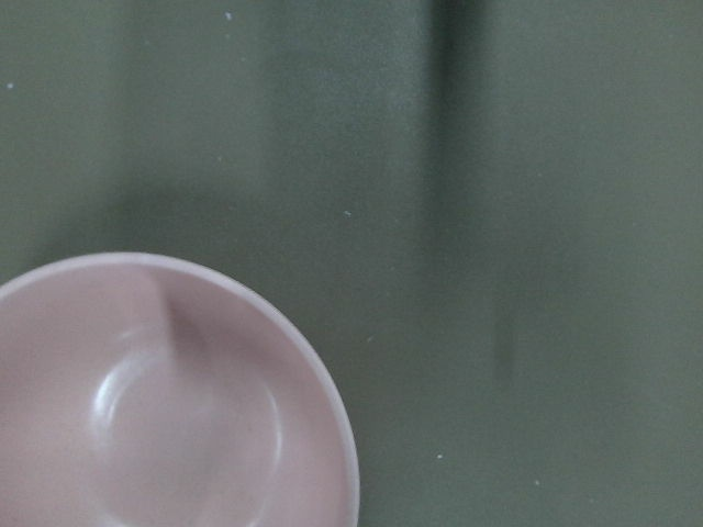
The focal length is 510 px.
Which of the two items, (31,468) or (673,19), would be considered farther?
(673,19)

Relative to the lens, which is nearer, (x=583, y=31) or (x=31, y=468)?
(x=31, y=468)

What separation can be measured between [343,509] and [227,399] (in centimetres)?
6.5

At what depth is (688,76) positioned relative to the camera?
7.93 inches

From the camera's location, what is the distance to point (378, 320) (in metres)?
0.20

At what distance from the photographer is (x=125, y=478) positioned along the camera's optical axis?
0.19m

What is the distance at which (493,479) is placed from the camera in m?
0.20

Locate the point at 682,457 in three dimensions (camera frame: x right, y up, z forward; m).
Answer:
(0.131, -0.078, 0.200)

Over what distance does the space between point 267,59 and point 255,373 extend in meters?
0.12

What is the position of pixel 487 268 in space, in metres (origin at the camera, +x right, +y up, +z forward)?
(0.053, -0.003, 0.201)

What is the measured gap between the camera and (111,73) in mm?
201

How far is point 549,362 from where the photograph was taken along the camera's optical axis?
0.20 meters

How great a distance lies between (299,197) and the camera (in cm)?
20.1

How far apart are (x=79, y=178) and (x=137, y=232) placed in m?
0.03

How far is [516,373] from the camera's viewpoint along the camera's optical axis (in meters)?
0.20

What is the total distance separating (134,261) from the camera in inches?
6.00

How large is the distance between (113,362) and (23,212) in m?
0.07

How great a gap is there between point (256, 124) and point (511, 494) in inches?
6.98

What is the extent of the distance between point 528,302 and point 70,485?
18.7 cm

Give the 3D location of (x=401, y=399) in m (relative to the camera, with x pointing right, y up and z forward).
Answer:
(0.019, -0.054, 0.200)
